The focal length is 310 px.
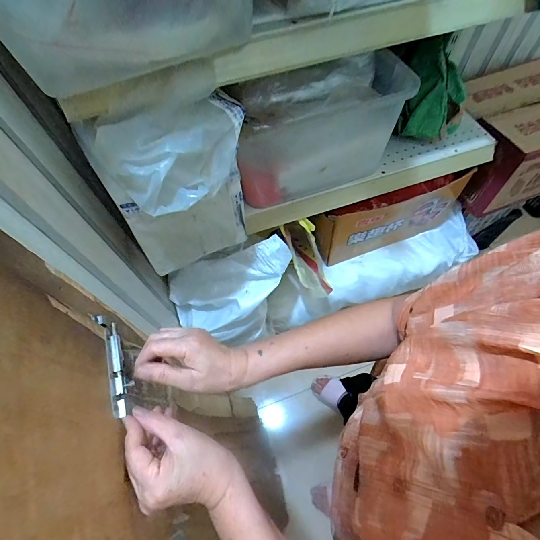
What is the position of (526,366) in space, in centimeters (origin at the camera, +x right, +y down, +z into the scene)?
(17.5, 6.6, 21.3)

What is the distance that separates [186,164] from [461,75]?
97.9 cm

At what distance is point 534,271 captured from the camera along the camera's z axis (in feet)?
0.821

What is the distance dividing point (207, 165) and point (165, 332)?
0.770 feet

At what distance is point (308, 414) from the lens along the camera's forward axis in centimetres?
125.3

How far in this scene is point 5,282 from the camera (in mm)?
224

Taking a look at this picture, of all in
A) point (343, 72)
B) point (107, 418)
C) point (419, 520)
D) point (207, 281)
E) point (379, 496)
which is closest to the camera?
point (419, 520)

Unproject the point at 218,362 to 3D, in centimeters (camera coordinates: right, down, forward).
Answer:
(-5.8, 10.3, 34.9)

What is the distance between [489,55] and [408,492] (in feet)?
3.932

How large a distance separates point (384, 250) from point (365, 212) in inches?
11.45

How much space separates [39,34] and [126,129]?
112 mm

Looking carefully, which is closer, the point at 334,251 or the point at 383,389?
the point at 383,389

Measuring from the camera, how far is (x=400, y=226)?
39.58 inches

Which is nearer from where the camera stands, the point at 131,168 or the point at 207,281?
the point at 131,168

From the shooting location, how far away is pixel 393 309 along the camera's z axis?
0.399 m

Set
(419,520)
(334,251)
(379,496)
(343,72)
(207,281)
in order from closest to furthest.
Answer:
(419,520), (379,496), (343,72), (207,281), (334,251)

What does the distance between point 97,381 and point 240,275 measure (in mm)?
470

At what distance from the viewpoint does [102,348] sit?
1.101ft

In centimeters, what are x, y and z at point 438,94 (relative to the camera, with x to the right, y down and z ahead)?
(37.6, -39.1, 69.8)

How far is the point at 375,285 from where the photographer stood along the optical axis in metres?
1.096

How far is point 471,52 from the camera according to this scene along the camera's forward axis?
87.7 centimetres

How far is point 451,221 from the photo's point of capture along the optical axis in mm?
1139

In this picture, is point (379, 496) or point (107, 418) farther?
point (107, 418)
